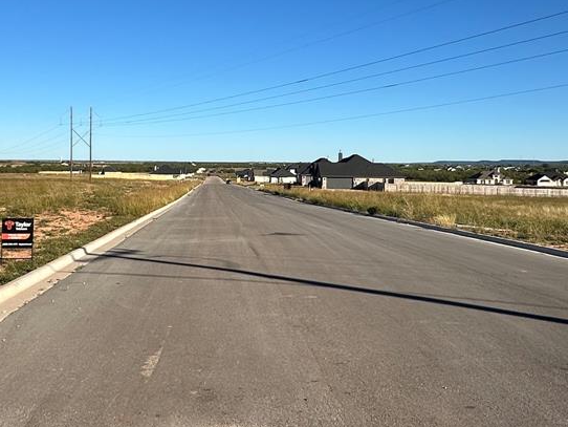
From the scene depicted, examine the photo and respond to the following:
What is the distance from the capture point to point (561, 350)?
24.8 feet

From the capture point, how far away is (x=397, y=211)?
37.7 m

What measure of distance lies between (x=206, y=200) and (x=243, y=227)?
1126 inches

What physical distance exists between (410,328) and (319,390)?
275 cm

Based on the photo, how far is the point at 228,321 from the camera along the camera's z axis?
868cm

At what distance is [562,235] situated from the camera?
2383 cm

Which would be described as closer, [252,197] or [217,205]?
[217,205]

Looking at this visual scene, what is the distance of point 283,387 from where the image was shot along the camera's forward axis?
19.7ft

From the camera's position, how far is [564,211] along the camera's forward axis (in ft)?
126

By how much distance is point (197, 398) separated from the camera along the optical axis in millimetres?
5666

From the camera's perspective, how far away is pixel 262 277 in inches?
496

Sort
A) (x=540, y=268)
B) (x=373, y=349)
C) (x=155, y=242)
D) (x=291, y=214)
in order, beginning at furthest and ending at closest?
(x=291, y=214), (x=155, y=242), (x=540, y=268), (x=373, y=349)

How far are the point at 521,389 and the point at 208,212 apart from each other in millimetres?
31048

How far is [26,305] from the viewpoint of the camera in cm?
941

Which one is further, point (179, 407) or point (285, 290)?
point (285, 290)

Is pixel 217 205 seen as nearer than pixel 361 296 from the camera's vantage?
No

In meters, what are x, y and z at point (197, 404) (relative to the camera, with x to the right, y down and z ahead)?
(-0.68, 1.48, 5.51)

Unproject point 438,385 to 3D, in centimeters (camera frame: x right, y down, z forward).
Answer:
(131, 146, 617)

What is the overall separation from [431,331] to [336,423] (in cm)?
344

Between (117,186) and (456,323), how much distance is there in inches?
2687

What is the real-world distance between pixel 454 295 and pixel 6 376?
7038 millimetres

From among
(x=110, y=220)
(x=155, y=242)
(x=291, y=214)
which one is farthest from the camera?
(x=291, y=214)

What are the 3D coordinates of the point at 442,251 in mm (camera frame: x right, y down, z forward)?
(4110, 961, 18599)
